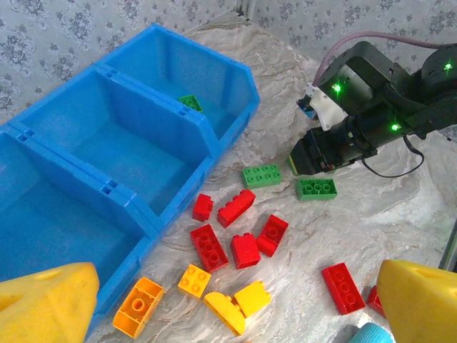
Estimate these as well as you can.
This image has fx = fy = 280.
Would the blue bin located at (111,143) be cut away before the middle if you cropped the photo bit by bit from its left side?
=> yes
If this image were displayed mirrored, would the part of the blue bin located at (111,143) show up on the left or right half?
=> right
